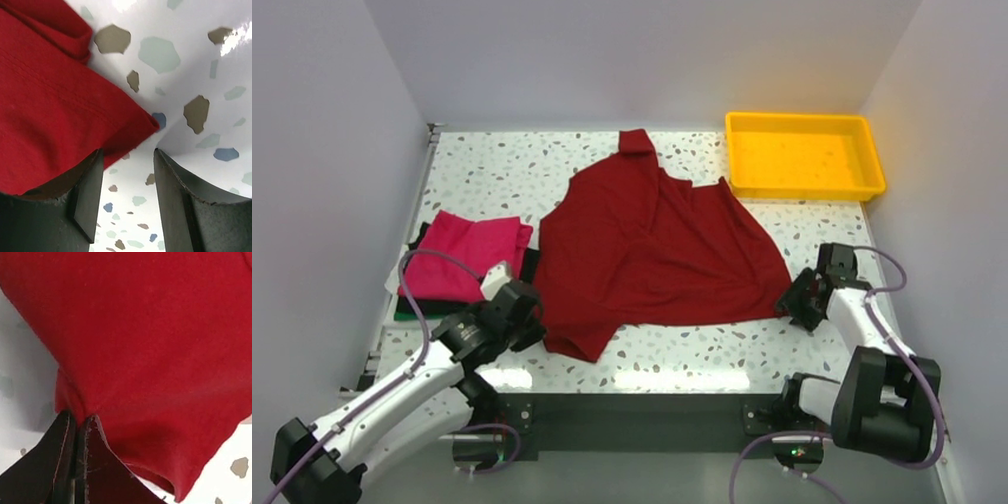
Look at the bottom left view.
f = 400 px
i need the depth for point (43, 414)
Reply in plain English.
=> It's 19.9 cm away.
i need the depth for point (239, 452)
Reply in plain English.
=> It's 27.2 cm away.
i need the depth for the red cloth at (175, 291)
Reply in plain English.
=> It's 20.4 cm away.
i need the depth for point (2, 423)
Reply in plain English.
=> It's 19.1 cm away.
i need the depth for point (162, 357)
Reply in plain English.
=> It's 20.5 cm away.
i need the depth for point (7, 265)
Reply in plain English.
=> It's 16.5 cm away.
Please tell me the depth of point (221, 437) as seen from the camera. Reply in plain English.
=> Its depth is about 24.9 cm.
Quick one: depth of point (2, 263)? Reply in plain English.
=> 16.4 cm, roughly.
